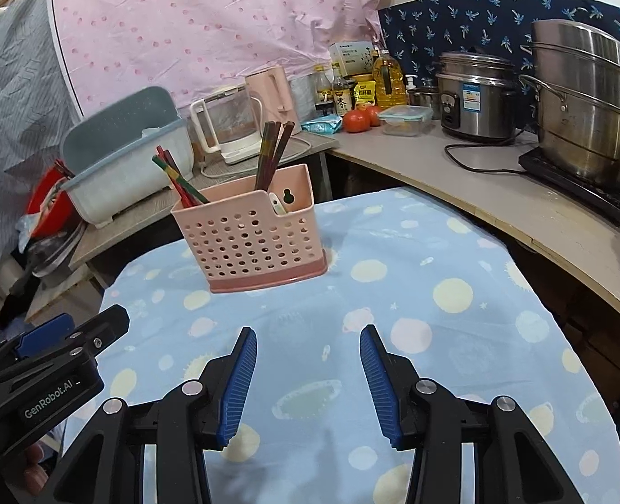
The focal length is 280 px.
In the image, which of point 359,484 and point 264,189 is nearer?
point 359,484

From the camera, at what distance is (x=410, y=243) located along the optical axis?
0.413m

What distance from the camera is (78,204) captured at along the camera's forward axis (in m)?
0.566

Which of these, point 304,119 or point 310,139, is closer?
point 310,139

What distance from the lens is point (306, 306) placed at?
0.356 meters

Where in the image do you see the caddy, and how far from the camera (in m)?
(257,237), 0.358 m

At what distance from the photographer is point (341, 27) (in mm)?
926

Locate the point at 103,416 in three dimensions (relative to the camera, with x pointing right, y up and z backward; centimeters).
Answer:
(-6.0, -4.7, -5.3)

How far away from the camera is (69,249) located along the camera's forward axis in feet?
2.046

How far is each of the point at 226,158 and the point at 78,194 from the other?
441 mm

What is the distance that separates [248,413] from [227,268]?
208 millimetres

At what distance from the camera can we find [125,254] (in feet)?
2.177

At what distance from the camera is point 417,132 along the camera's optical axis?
0.735 meters

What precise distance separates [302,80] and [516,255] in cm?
101.4

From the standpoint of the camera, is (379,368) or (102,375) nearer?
(379,368)

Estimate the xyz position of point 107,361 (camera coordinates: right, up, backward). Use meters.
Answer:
(-0.316, -0.166, -0.326)

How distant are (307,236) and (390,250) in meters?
0.132

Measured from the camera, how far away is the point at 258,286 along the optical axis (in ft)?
1.320
